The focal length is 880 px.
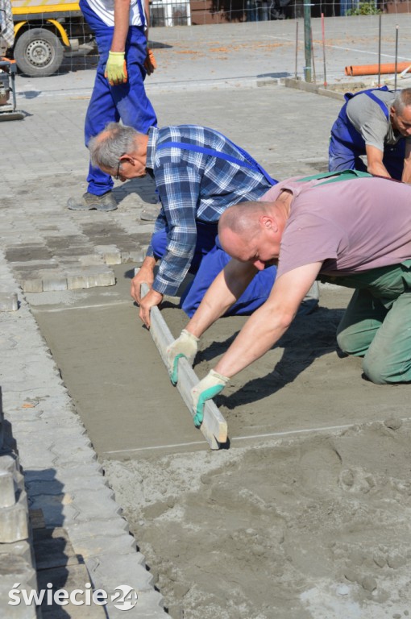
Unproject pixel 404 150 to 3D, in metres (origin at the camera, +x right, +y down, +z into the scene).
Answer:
(1.37, -1.09, 6.08)

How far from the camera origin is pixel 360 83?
1504cm

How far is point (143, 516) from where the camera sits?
3395 millimetres

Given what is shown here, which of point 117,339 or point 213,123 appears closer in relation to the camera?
point 117,339

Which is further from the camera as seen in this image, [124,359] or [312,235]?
[124,359]

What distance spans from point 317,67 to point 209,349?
46.2 feet

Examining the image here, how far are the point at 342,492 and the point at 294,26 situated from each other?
25.6 metres

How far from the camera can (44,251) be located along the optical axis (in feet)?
22.4

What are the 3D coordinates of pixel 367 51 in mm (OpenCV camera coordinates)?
(3758, -5977, 20453)

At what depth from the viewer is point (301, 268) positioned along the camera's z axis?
3682 mm

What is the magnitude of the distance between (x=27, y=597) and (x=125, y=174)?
300 centimetres

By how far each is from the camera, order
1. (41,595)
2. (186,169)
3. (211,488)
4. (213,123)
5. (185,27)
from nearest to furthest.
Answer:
(41,595), (211,488), (186,169), (213,123), (185,27)

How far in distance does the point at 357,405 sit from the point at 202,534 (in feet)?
4.29

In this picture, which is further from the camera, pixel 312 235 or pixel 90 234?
pixel 90 234

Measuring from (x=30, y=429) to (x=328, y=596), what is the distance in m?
1.71

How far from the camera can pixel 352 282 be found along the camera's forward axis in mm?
4363

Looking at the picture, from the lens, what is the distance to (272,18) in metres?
30.1

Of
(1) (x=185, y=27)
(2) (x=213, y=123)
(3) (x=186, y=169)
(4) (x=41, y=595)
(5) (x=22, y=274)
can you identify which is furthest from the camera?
(1) (x=185, y=27)

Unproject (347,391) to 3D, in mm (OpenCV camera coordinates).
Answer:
(714, 410, 4434)

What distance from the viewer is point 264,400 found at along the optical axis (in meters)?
4.35

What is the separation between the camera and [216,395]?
13.7 feet

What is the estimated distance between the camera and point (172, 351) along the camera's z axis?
4512 millimetres

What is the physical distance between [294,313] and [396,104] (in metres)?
2.44
